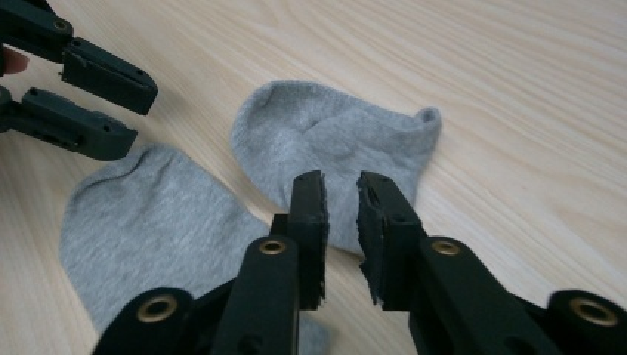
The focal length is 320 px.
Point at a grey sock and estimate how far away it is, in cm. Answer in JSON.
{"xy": [308, 129], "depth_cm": 16.5}
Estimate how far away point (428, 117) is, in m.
0.169
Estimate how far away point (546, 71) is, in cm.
18.9
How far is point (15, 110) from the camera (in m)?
0.127
